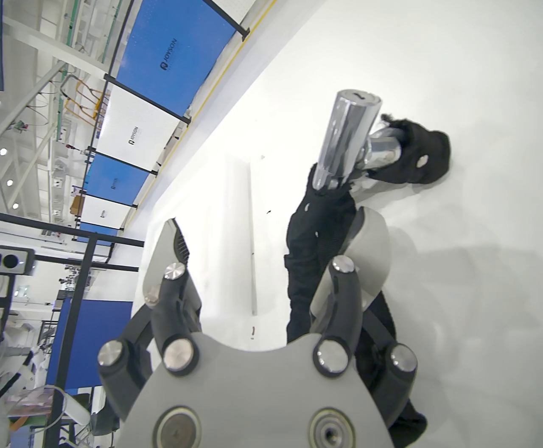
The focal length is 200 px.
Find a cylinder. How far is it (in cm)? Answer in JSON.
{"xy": [355, 111], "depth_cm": 8.2}
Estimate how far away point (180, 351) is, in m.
0.06
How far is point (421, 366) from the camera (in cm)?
10.5
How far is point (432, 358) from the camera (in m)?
0.10
